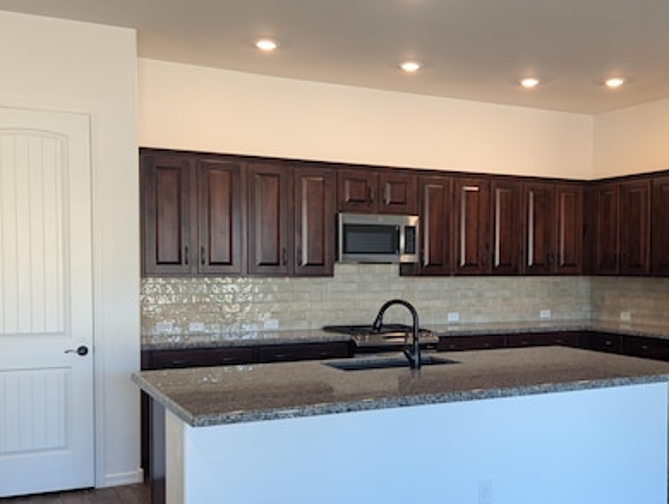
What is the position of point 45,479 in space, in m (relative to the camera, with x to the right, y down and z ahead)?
(-1.83, 1.45, 4.97)

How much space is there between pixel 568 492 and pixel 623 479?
1.29 feet

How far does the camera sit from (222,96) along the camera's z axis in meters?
6.25

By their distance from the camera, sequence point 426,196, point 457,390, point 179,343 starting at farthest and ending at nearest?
point 426,196 > point 179,343 > point 457,390

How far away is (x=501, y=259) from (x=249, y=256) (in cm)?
238

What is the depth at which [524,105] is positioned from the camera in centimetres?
733

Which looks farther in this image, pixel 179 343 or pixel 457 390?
pixel 179 343

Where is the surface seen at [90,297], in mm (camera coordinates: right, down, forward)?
(-1568, 301, 5087)

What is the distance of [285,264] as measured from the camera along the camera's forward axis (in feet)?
19.7

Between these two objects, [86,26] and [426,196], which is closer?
[86,26]

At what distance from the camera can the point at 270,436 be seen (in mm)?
3234

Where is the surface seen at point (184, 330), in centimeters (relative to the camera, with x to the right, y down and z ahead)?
(-116, 61, 606)

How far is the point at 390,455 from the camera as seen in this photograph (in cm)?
347

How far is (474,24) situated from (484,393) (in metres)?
2.59

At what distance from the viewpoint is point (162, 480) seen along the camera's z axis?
12.1 feet

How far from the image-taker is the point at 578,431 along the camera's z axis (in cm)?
392

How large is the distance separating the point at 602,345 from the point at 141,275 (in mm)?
4013

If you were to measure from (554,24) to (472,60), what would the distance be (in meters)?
0.99

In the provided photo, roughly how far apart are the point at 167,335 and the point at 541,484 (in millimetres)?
3248

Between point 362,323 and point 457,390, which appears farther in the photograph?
point 362,323

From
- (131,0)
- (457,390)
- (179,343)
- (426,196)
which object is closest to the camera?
(457,390)

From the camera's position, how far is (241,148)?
6.30 meters

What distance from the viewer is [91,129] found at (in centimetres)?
513
